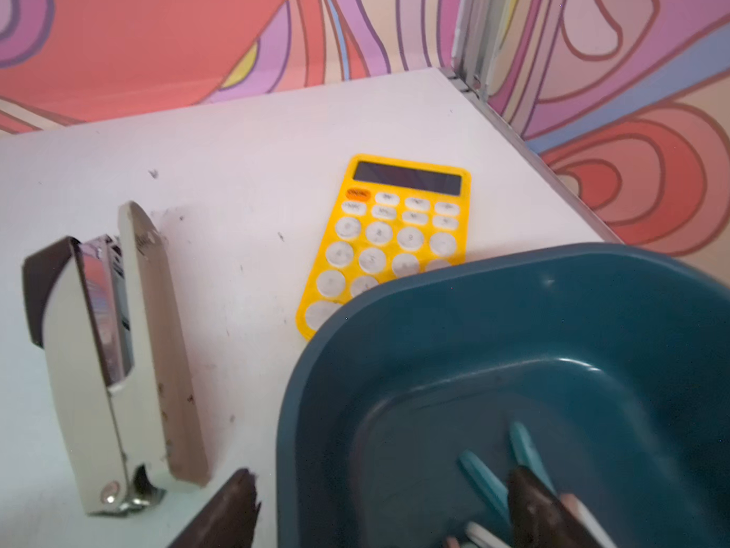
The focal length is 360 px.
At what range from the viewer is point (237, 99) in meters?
0.39

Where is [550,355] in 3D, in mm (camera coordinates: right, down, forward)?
(93, 38, 173)

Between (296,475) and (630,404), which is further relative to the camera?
(630,404)

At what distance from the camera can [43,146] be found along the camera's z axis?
30.9 centimetres

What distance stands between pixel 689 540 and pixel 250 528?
166 mm

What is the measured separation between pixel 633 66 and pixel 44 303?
1.290ft

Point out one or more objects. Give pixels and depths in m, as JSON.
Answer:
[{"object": "blue tub", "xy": [602, 309], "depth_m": 0.152}]

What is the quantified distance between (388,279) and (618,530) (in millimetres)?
146

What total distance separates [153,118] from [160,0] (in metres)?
0.09

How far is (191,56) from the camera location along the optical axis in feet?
1.15

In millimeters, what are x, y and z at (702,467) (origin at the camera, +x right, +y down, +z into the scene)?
(134, 72, 133)

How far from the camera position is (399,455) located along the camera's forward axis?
0.15m

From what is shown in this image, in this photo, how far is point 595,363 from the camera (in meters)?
0.17

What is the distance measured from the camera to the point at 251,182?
28.0 centimetres

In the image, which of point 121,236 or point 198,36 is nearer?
point 121,236

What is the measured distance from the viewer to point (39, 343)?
171 millimetres

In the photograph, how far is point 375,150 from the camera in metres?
0.31
